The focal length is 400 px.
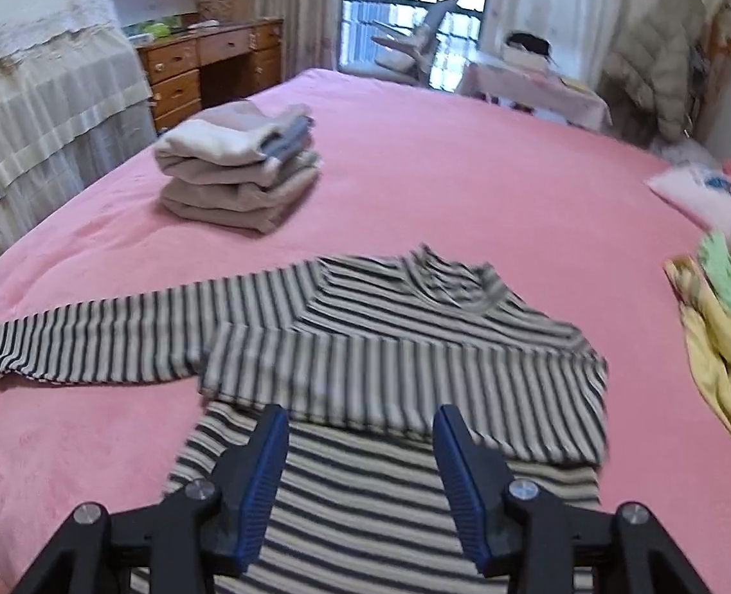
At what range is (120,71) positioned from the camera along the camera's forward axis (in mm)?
993

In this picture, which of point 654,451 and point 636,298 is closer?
point 654,451

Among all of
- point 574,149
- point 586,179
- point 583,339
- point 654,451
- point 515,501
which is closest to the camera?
point 515,501

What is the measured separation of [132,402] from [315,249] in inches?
12.86

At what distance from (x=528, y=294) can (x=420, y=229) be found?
0.659 feet

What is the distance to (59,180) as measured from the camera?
891 mm

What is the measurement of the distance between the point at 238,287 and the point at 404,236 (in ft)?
0.882

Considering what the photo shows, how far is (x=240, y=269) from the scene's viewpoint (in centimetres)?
51.7

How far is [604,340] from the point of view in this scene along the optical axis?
0.491 meters

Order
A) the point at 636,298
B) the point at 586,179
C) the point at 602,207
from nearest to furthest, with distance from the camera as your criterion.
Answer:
the point at 636,298 < the point at 602,207 < the point at 586,179

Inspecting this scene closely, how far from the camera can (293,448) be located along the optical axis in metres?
0.338

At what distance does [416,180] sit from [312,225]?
0.865ft

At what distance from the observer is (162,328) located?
0.412 metres

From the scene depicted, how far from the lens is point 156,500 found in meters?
0.276

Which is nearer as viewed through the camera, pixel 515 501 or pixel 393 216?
pixel 515 501

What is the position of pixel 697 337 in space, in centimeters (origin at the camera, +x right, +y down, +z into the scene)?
(57.9, 6.3, 49.9)

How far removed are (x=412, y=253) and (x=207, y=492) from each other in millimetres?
481

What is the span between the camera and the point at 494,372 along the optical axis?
424mm

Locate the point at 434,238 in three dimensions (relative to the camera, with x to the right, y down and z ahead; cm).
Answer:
(10.9, -9.2, 61.0)

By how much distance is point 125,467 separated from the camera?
292 millimetres

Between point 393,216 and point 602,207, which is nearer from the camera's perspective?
point 393,216

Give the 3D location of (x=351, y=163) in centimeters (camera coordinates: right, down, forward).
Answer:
(-2.9, -27.7, 78.1)

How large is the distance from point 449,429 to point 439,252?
50.3cm
